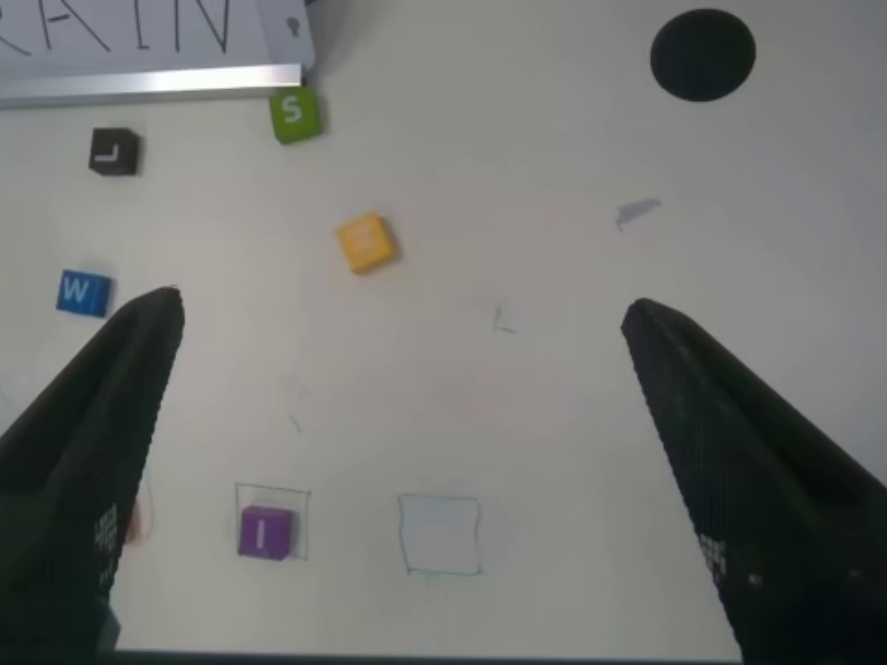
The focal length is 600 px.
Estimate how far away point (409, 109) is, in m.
0.399
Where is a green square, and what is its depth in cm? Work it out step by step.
Location: (292, 104)
Edge pixels: (290, 89), (299, 139)
Size in pixels = sqrt((299 - 290)^2 + (139 - 89)^2) = 51 px
True size: about 3.4 cm
Depth = focal length * true size / size in pixels = 600 * 3.4 / 51 = 40.0 cm
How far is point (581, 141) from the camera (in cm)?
37.5
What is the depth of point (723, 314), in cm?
35.2
